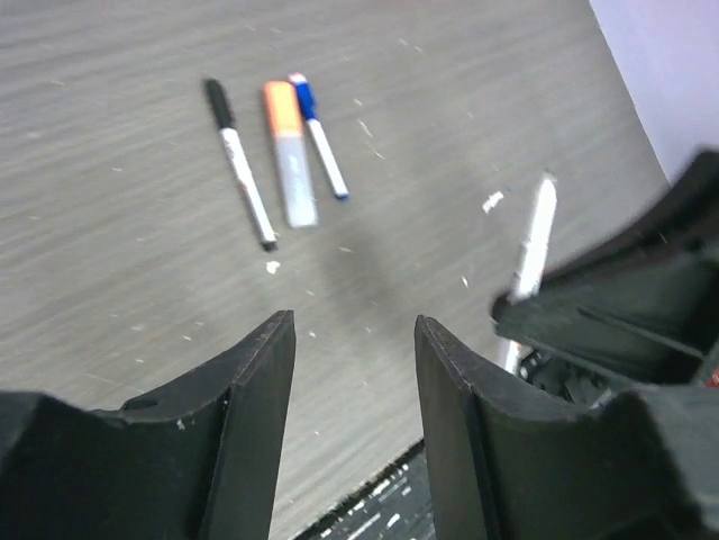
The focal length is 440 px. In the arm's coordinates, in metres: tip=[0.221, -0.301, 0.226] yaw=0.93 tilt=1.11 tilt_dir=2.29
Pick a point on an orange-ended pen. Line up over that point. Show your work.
Orange-ended pen: pixel (281, 96)
Spot straight below the gripper: (246, 338)
Error right in the picture ≈ 0.011 m
Error up in the picture ≈ 0.191 m
Picture right, in the arm's axes = (cos(yaw), sin(yaw)) = (cos(0.93), sin(0.93)) = (0.598, 0.802)
Picture up, in the arm's axes = (-sin(yaw), cos(yaw)) = (-0.802, 0.598)
Move = error right × picture right + error up × picture up = 0.011 × (0.598, 0.802) + 0.191 × (-0.802, 0.598) = (-0.147, 0.123) m
New position = tip + move = (0.221, -0.301) + (-0.147, 0.123) = (0.074, -0.178) m
Length of the move = √((-0.147)² + 0.123²) = 0.192 m
Lined up before moving (within 0.02 m)? 0.192 ≥ 0.02, so no
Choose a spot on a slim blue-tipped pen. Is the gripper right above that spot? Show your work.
Slim blue-tipped pen: pixel (306, 98)
Spot straight below the gripper: (246, 338)
Error right in the picture ≈ 0.033 m
Error up in the picture ≈ 0.197 m
Picture right, in the arm's axes = (cos(yaw), sin(yaw)) = (cos(0.93), sin(0.93)) = (0.598, 0.802)
Picture up, in the arm's axes = (-sin(yaw), cos(yaw)) = (-0.802, 0.598)
Move = error right × picture right + error up × picture up = 0.033 × (0.598, 0.802) + 0.197 × (-0.802, 0.598) = (-0.138, 0.144) m
New position = tip + move = (0.221, -0.301) + (-0.138, 0.144) = (0.083, -0.157) m
Length of the move = √((-0.138)² + 0.144²) = 0.199 m
Lined up (within 0.02 m)? 0.199 ≥ 0.02, so no
